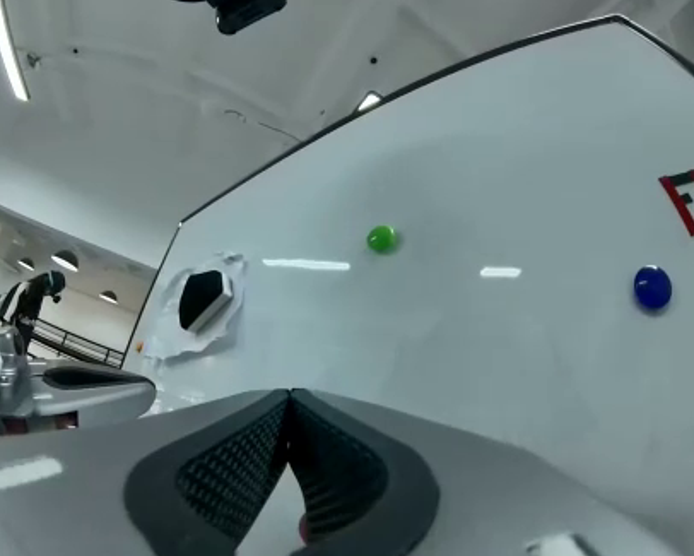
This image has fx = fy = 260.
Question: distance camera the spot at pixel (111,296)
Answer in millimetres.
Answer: 3416 millimetres

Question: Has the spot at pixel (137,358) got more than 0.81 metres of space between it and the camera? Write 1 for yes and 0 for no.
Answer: 0

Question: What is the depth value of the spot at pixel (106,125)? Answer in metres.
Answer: 2.11 metres

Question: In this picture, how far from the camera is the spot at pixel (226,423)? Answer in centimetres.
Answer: 7 centimetres

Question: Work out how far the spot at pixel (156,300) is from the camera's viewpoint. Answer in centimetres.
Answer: 58 centimetres

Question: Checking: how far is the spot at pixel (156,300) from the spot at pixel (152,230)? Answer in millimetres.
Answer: 2946 millimetres

